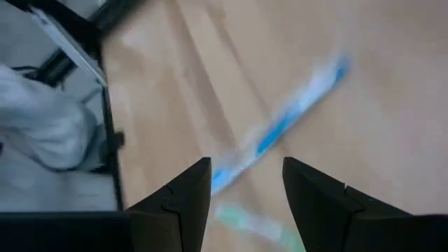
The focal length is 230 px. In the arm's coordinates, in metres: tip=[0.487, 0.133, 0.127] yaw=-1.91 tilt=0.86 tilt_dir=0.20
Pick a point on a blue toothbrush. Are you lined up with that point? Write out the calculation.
Blue toothbrush: pixel (294, 112)
Going straight down, the gripper lands at: (302, 184)
Error right in the picture ≈ 0.001 m
Error up in the picture ≈ 0.067 m
Picture right, in the arm's axes = (cos(yaw), sin(yaw)) = (cos(-1.91), sin(-1.91)) = (-0.333, -0.943)
Picture up, in the arm's axes = (-sin(yaw), cos(yaw)) = (0.943, -0.333)
Move = error right × picture right + error up × picture up = 0.001 × (-0.333, -0.943) + 0.067 × (0.943, -0.333) = (0.063, -0.023) m
New position = tip + move = (0.487, 0.133) + (0.063, -0.023) = (0.550, 0.110) m
Length of the move = √(0.063² + (-0.023)²) = 0.067 m
Lined up (within 0.02 m)? 0.067 ≥ 0.02, so no
